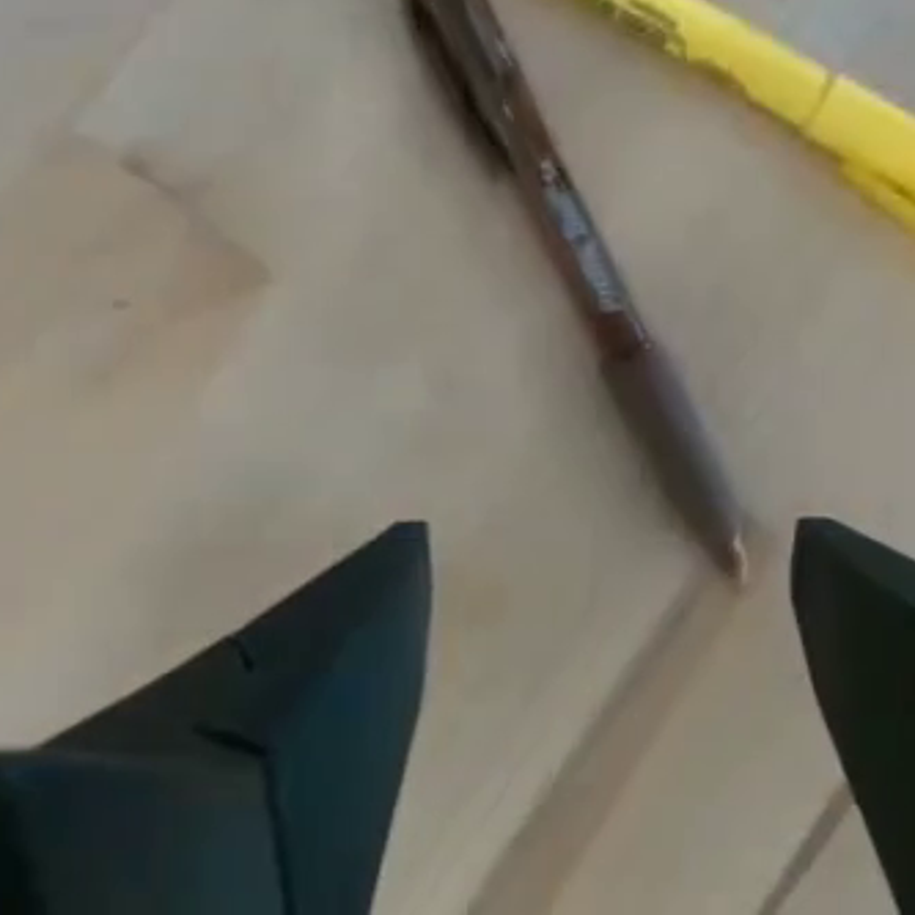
Q: Could you tell me how far to the left or right the dark pen at [567, 229] is from the fingers?
A: About 0.8 centimetres to the left, I think.
Q: gripper pushed 9 centimetres where it points... still short of the dark pen at [567, 229]?
A: No.
Q: How far is the dark pen at [567, 229] from the tool's pointing line, up or down, in the wrist camera image?
A: Shift 3.3 centimetres up to line up.
